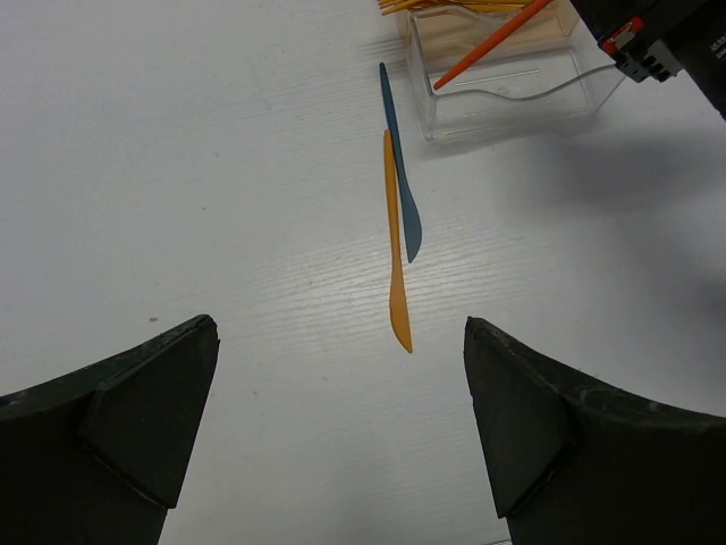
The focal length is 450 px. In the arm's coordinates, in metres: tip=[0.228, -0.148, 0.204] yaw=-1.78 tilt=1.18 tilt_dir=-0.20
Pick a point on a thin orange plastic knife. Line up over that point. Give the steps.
Thin orange plastic knife: pixel (397, 301)
Where the gripper would land: (357, 374)
Gap right in the picture ≈ 0.031 m
Gap up in the picture ≈ 0.055 m
Picture right, in the arm's axes = (cos(yaw), sin(yaw)) = (cos(-1.78), sin(-1.78)) = (-0.208, -0.978)
Picture up, in the arm's axes = (-sin(yaw), cos(yaw)) = (0.978, -0.208)
Move = gap right × picture right + gap up × picture up = 0.031 × (-0.208, -0.978) + 0.055 × (0.978, -0.208) = (0.047, -0.042) m
New position = tip + move = (0.228, -0.148) + (0.047, -0.042) = (0.275, -0.190) m
Distance to move = √(0.047² + (-0.042)²) = 0.063 m
Already lined up (within 0.02 m)? 0.063 ≥ 0.02, so no
